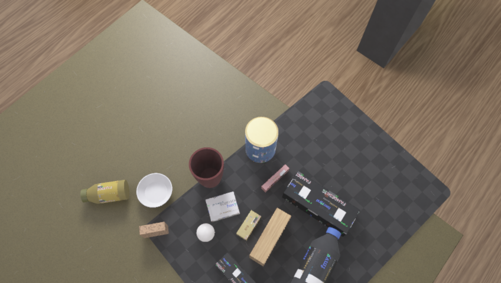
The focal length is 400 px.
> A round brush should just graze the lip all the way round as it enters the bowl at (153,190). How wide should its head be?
approximately 0.08 m
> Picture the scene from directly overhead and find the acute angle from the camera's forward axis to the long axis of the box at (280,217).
approximately 30 degrees
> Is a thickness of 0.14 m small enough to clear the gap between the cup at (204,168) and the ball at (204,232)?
nope
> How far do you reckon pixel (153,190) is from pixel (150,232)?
approximately 0.11 m
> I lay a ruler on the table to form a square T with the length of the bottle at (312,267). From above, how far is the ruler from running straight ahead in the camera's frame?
approximately 60 degrees
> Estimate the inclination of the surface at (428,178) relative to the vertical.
approximately 90 degrees
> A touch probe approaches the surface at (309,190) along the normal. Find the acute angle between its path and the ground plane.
approximately 90 degrees
